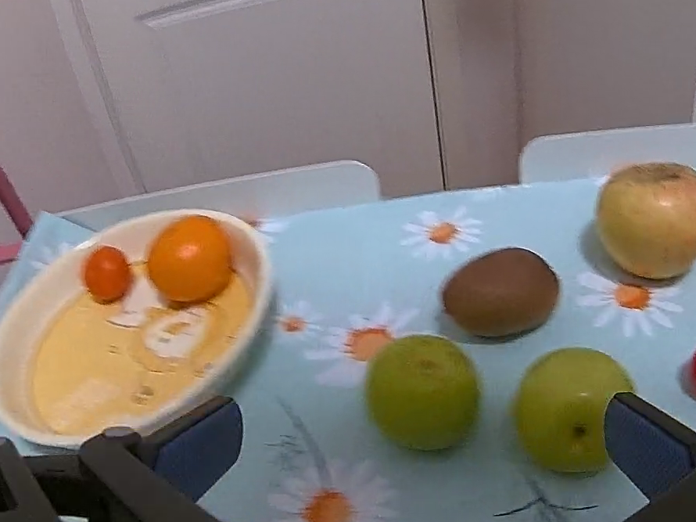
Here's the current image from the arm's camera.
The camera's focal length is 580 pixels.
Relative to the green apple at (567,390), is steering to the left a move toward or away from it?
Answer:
away from
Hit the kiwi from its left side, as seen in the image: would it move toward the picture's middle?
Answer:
no
